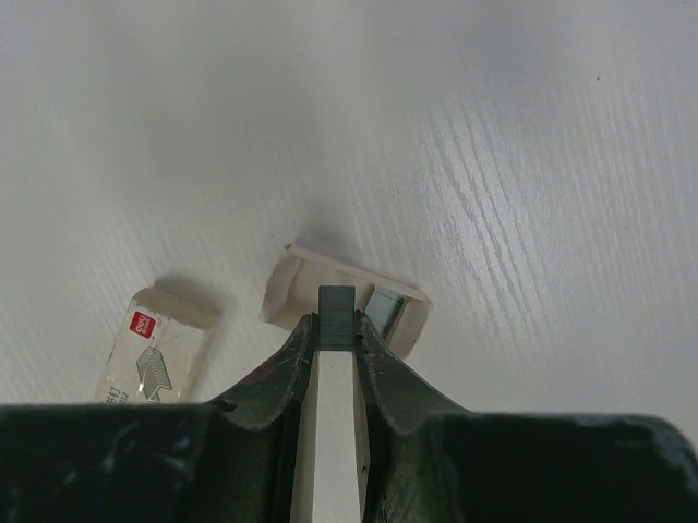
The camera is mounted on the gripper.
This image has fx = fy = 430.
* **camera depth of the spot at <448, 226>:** 15.9 cm
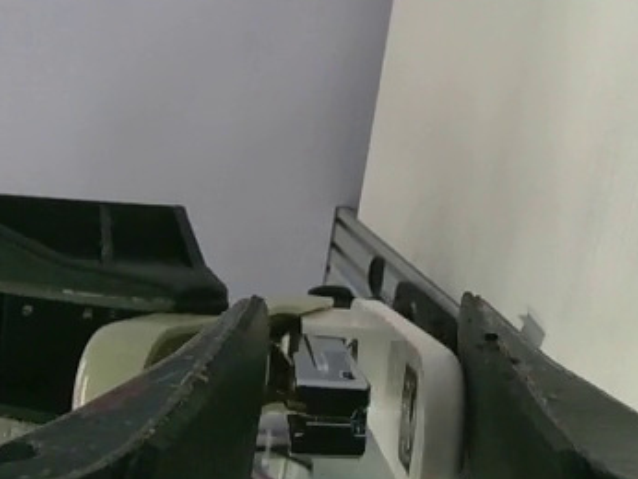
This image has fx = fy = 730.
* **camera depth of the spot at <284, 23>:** 76.4 cm
